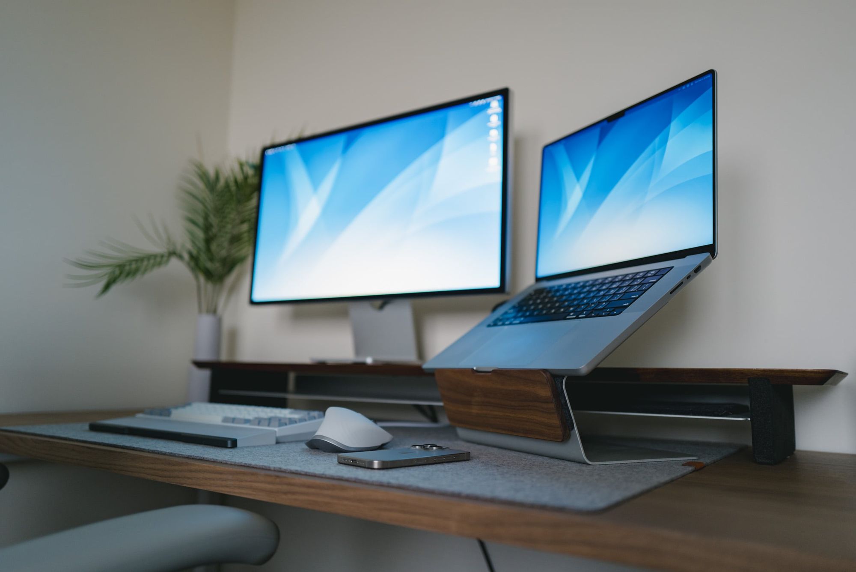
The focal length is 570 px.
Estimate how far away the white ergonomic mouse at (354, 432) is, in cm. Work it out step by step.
Edge pixels: (320, 424), (389, 441)
Physical size across the line of sight ≈ 9.6 cm
Apparent size = √((389 − 320)² + (441 − 424)²) = 71 px
Distance = focal length × physical size / apparent size = 570 × 9.6 / 71 = 77.1 cm
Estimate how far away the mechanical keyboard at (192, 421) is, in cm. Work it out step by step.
Edge pixels: (94, 421), (311, 438)
Physical size across the line of sight ≈ 35.2 cm
Apparent size = √((311 − 94)² + (438 − 421)²) = 218 px
Distance = focal length × physical size / apparent size = 570 × 35.2 / 218 = 92.0 cm
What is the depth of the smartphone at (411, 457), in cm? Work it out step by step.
Edge pixels: (342, 464), (468, 451)
Physical size across the line of sight ≈ 14.8 cm
Apparent size = √((468 − 342)² + (464 − 451)²) = 127 px
Distance = focal length × physical size / apparent size = 570 × 14.8 / 127 = 66.4 cm
